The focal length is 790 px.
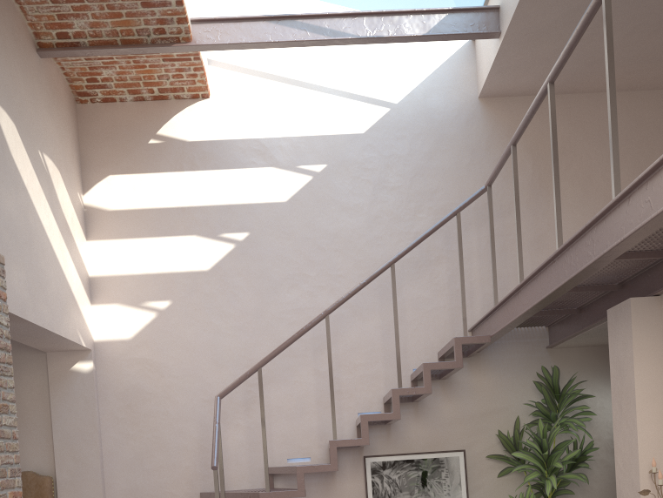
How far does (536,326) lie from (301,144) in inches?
103

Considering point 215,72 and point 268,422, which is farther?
point 215,72

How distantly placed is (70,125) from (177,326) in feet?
6.03

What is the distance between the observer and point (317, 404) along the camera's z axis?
6.90 m

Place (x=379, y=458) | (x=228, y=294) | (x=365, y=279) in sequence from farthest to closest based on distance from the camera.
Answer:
(x=228, y=294)
(x=379, y=458)
(x=365, y=279)

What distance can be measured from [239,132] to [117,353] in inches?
86.8

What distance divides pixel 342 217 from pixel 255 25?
1.62 metres

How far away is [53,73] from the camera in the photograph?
275 inches

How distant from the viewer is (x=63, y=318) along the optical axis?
629 cm

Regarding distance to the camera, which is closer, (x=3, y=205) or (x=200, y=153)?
(x=3, y=205)

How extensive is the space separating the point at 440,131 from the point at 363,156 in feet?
2.36

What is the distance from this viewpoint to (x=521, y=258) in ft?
17.8

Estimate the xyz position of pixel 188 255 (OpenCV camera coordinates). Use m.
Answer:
(-1.25, 0.07, 7.22)

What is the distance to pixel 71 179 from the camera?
7060mm

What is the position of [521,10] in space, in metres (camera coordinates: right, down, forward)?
(1.36, -1.62, 6.28)

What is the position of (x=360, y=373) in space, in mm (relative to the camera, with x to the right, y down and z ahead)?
(253, 1070, 6969)

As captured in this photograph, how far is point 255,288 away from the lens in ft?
23.5

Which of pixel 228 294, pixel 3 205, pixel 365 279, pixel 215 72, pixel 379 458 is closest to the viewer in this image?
pixel 3 205

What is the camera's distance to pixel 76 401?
6802 millimetres

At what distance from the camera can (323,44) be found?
673cm

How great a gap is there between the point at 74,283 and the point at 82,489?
1734 mm

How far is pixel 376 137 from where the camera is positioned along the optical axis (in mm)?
7498

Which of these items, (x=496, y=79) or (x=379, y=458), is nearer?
(x=379, y=458)
